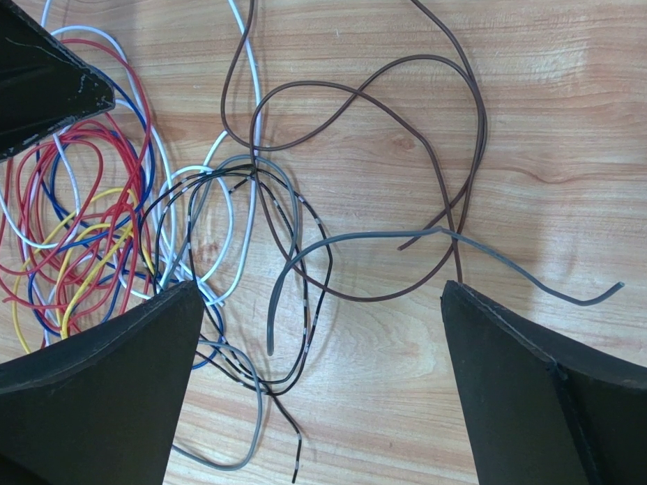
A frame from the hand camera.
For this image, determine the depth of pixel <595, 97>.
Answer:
Close to 17.1 centimeters.
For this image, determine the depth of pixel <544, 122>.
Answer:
Close to 17.7 centimeters.
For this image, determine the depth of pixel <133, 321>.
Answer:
Close to 10.5 centimeters.
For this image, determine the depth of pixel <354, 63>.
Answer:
Close to 19.8 centimeters.
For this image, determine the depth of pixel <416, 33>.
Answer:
Close to 19.0 centimeters.
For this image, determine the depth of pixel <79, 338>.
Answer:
Close to 9.7 centimeters.
